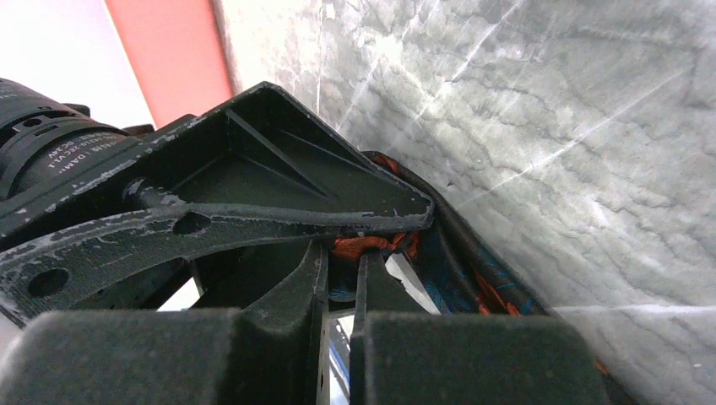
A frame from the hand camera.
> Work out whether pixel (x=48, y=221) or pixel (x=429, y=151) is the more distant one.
pixel (x=429, y=151)
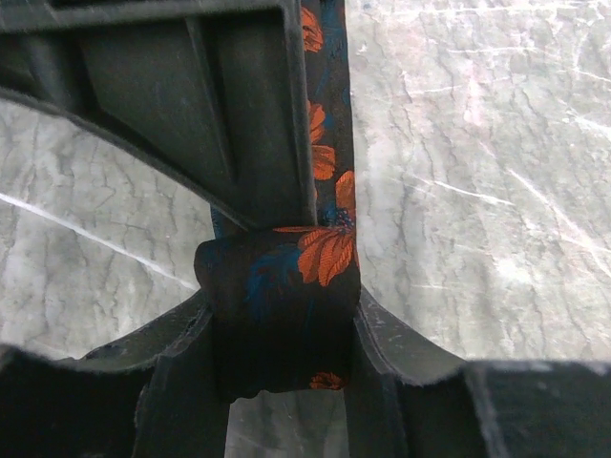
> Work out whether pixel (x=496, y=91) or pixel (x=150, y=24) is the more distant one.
pixel (x=496, y=91)
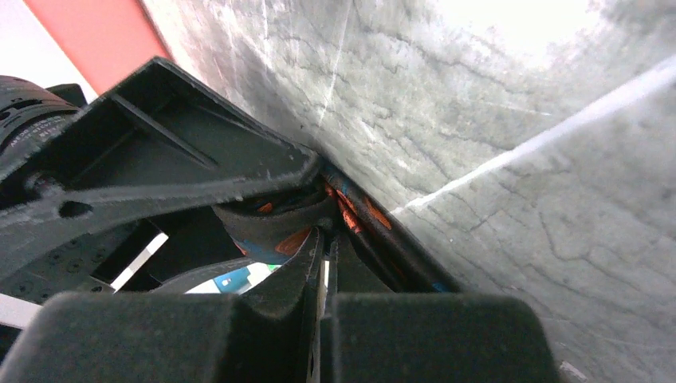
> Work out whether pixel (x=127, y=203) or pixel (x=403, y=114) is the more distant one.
pixel (x=127, y=203)
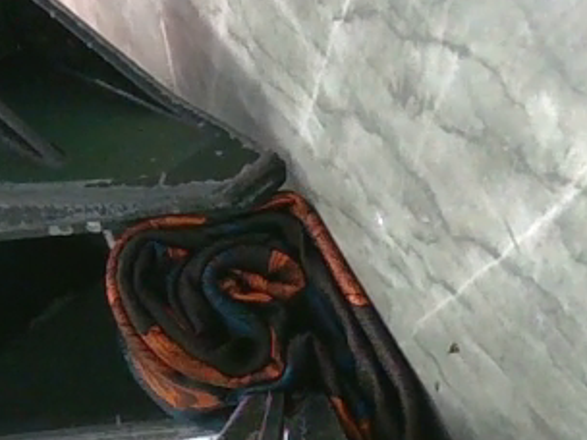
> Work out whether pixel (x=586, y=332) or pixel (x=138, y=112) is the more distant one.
pixel (x=138, y=112)
